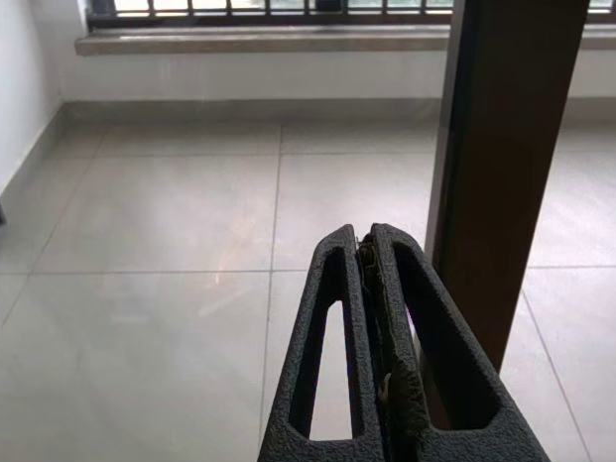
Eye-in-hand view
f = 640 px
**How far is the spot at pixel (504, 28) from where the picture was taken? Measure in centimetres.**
About 47.5 centimetres.

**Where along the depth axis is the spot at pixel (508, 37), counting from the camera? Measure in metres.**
About 0.478 metres.

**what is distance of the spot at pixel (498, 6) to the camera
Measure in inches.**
About 18.4 inches.

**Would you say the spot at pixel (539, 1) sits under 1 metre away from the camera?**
Yes.

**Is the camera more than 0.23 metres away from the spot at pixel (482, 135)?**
Yes.

